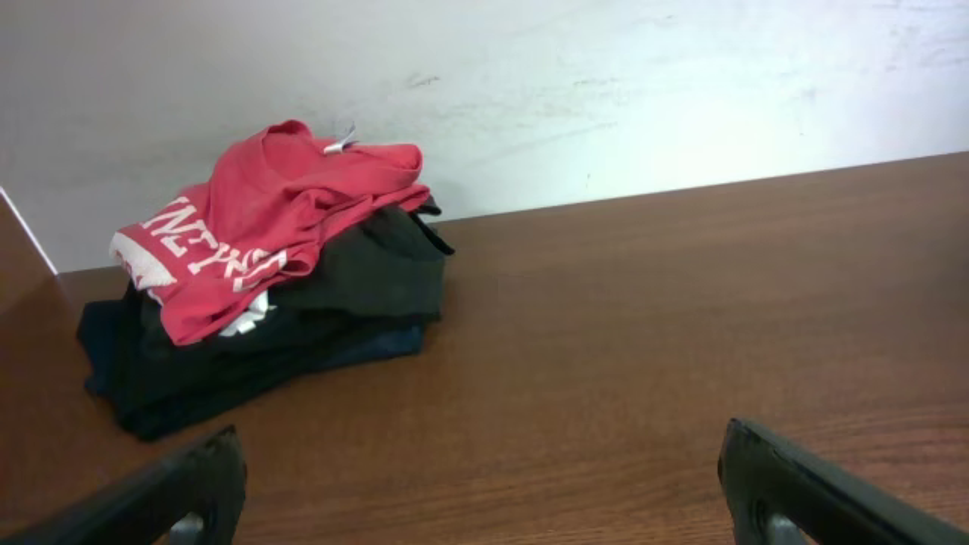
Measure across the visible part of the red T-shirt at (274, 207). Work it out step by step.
True span ~ 21.3 cm
Opposite edges: (143, 288), (375, 145)
Span in the image = sqrt((375 - 143)**2 + (288 - 145)**2) = 273 px
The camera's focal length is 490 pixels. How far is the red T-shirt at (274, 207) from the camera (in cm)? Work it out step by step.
Depth = focal length * true span / span in the image = 490 * 21.3 / 273 = 38.2 cm
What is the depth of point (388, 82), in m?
0.552
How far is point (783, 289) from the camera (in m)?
0.416
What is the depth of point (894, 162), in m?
0.619
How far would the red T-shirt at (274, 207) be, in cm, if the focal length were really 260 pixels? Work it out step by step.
Depth = focal length * true span / span in the image = 260 * 21.3 / 273 = 20.3 cm
